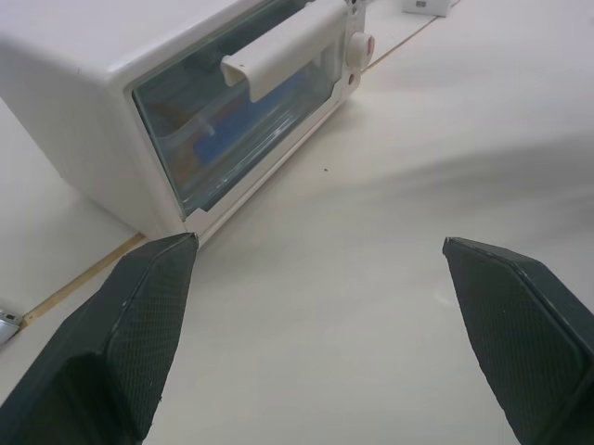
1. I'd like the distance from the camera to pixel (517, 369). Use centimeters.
7.0 centimeters
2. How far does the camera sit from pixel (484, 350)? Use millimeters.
81 millimeters
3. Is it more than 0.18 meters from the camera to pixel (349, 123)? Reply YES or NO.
YES
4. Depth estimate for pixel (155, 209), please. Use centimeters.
25.8 centimeters
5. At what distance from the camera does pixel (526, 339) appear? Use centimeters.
6.8 centimeters
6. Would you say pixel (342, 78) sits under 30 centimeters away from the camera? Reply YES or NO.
NO
